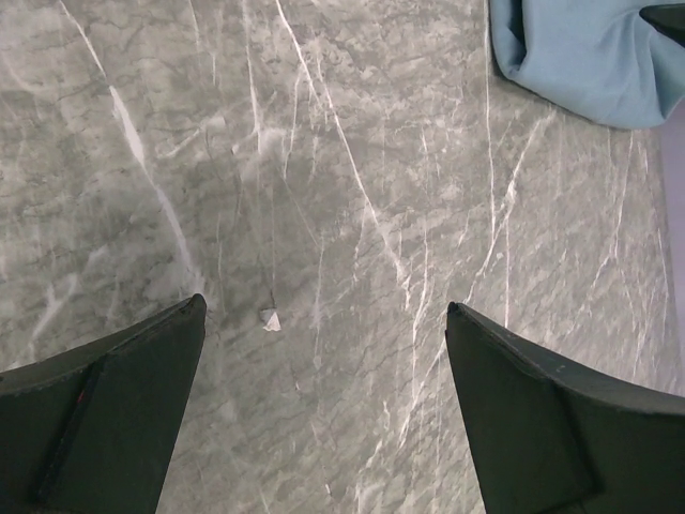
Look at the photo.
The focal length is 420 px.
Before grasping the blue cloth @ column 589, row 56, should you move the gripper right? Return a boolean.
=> True
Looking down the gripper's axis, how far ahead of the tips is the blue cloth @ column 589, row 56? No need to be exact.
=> 30 centimeters ahead.
